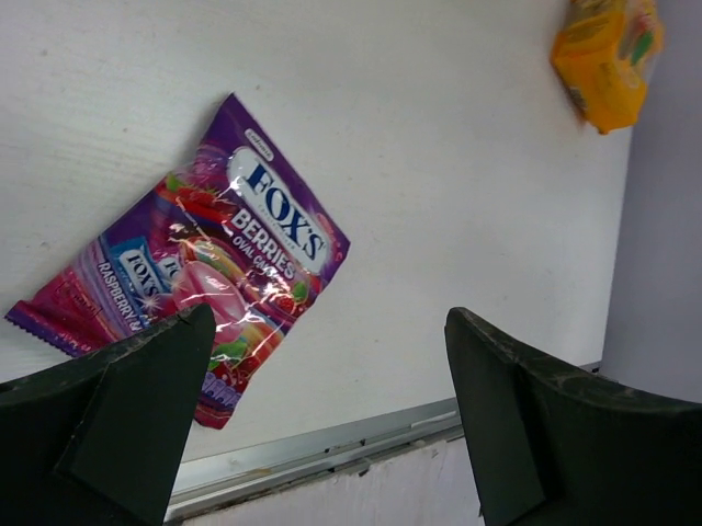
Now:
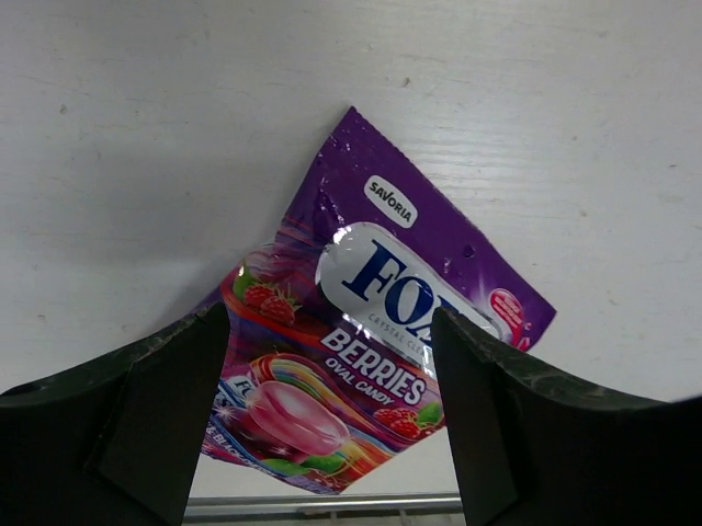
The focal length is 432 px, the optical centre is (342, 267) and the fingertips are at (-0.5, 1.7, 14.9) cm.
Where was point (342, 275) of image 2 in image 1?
[242, 174]
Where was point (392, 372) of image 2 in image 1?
[275, 249]
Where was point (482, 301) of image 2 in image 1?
[313, 216]
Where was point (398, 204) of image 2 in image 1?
[263, 147]
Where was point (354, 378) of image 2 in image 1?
[253, 252]
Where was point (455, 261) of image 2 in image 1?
[296, 189]
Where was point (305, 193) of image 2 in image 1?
[214, 128]
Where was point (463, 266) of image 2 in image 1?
[300, 193]
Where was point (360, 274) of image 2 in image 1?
[251, 176]
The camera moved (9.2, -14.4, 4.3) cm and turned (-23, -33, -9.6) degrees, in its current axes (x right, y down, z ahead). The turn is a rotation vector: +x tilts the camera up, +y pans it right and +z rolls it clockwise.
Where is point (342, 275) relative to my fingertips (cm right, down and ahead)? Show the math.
Match in image 1: (242, 174)
Lens distortion: small
Without the rotation = (242, 174) rotated by (23, 33, 9.6) degrees = (548, -49)
Disparity in y = -49 - 275 = -324 px
Pixels from centre = -49 - 267 = -316 px
Depth = (focal length · move down - pixels from centre · move ahead) / disparity = (432 · (-14.4) - (-316) · 4.3) / (-324) = (-6220.8 - (-1358.8)) / (-324) = -4862 / (-324) = 15.0 cm
Right of the camera = (x - centre x) · depth / focal length = (342 - 342) · 15.0 / 432 = 0.0 cm
Down from the camera = (y - centre y) · depth / focal length = (275 - 267) · 15.0 / 432 = 0.3 cm
Offset = (right, down, depth) - fingertips = (0.0, 0.3, 15.0) - (-0.5, 1.7, 14.9) = (0.5, -1.4, 0.1) cm
Is that point where the fingertips would close? maybe
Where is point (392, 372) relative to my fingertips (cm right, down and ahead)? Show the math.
Match in image 1: (275, 249)
Lens distortion: small
Without the rotation = (275, 249) rotated by (23, 33, 9.6) degrees = (569, 57)
Disparity in y = 57 - 372 = -315 px
Pixels from centre = 57 - 267 = -210 px
Depth = (focal length · move down - pixels from centre · move ahead) / disparity = (432 · (-14.4) - (-210) · 4.3) / (-315) = (-6220.8 - (-903)) / (-315) = -5317.8 / (-315) = 16.9 cm
Right of the camera = (x - centre x) · depth / focal length = (392 - 342) · 16.9 / 432 = 2.0 cm
Down from the camera = (y - centre y) · depth / focal length = (372 - 267) · 16.9 / 432 = 4.1 cm
Offset = (right, down, depth) - fingertips = (2.0, 4.1, 16.9) - (-0.5, 1.7, 14.9) = (2.5, 2.4, 2.0) cm
Is that point where the fingertips would close? no
